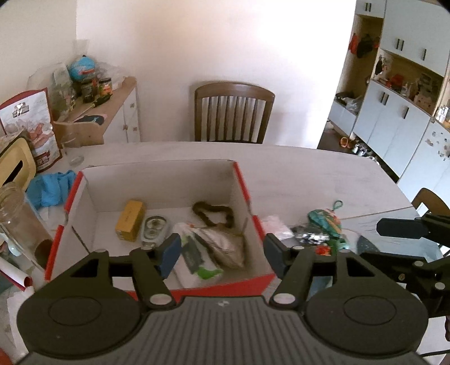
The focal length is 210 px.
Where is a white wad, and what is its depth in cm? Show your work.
Location: (273, 225)
Edges: (265, 217), (285, 239)
Size in the image = sqrt((285 - 265)^2 + (239 - 217)^2) = 30 px
Physical size ≈ 5.6 cm
Distance = focal length * physical size / size in the image = 210 * 5.6 / 30 = 39.2 cm
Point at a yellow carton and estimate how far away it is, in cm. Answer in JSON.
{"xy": [129, 220], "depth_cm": 33.0}
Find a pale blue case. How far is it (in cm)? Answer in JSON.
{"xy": [153, 229], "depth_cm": 32.9}
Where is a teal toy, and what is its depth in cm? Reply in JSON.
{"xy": [323, 221], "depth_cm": 37.2}
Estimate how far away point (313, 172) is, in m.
0.549
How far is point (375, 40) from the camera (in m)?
1.761
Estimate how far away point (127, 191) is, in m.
0.354
